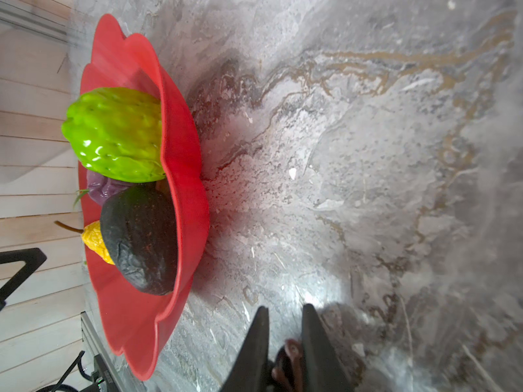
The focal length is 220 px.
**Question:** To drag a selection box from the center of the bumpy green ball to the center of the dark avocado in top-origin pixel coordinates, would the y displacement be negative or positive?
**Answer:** Positive.

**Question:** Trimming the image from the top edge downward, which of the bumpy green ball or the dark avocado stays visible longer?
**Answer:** The dark avocado.

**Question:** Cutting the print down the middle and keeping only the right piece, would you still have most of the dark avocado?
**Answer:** No.

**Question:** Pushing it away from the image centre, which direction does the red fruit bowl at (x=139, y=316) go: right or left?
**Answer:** Left.

